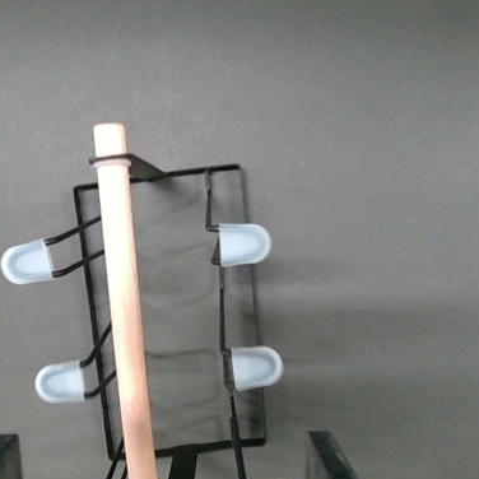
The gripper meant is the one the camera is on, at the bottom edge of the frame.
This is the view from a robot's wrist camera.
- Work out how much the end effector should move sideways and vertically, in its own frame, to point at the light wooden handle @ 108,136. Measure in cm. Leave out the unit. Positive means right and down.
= -2.6, -11.7
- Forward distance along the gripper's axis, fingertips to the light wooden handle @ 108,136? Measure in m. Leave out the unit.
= 0.051
